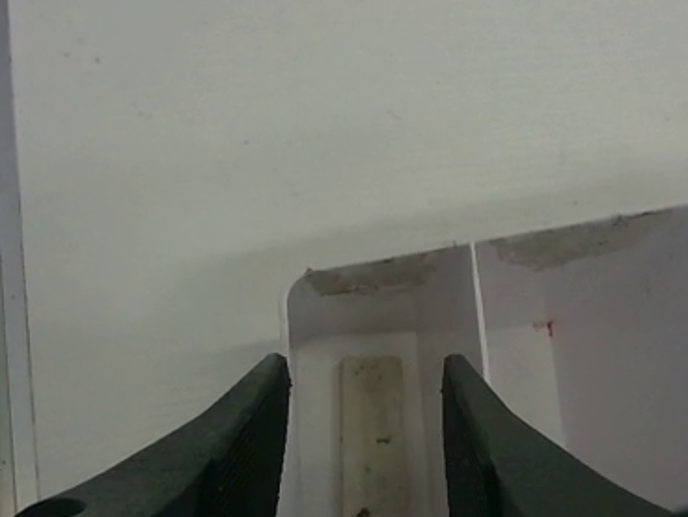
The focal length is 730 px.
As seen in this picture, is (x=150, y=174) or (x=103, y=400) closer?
(x=103, y=400)

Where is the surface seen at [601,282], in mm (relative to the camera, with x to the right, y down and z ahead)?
(76, 7, 211)

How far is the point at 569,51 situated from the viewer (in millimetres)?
308

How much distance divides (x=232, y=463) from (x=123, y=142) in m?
0.211

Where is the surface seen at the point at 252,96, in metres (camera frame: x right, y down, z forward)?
(-0.036, -0.064, 0.294)

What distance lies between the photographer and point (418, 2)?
0.312m

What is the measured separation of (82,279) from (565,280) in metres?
0.168

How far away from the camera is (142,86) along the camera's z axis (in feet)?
0.962

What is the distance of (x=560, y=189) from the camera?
0.941 ft

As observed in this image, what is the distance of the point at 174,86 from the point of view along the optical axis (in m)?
0.294

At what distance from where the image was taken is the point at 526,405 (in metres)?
0.254

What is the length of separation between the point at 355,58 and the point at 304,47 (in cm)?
2.1

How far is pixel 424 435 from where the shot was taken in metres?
0.244

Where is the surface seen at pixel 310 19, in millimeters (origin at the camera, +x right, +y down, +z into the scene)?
(-13, -99, 307)

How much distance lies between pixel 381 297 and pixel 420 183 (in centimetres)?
7.8

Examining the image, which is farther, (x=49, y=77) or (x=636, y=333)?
(x=49, y=77)

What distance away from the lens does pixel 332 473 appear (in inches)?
9.54

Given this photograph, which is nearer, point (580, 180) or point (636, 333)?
point (636, 333)

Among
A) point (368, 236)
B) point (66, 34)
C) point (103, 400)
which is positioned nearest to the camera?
point (103, 400)

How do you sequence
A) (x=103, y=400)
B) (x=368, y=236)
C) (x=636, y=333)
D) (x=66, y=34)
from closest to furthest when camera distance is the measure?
1. (x=636, y=333)
2. (x=103, y=400)
3. (x=368, y=236)
4. (x=66, y=34)

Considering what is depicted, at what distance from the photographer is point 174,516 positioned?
7.7cm

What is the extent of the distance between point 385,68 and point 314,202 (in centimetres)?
6.7

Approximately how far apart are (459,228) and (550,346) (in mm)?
57
